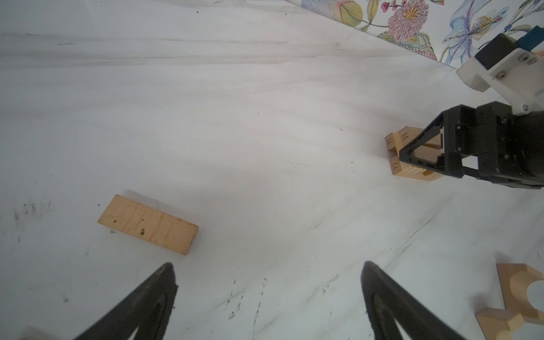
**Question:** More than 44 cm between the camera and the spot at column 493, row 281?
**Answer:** no

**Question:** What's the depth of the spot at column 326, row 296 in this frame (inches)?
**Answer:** 7.7 in

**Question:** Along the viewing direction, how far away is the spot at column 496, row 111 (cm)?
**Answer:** 17.8 cm

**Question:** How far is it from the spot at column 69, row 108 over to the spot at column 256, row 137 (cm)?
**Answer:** 19.8 cm

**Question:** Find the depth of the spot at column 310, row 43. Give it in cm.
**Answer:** 36.6 cm

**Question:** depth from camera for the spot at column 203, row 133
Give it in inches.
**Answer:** 9.0 in

